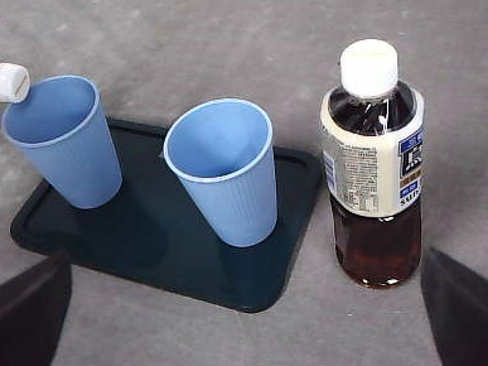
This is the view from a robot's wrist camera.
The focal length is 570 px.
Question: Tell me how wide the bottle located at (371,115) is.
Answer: 5.6 cm

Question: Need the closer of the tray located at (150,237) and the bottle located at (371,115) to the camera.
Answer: The bottle

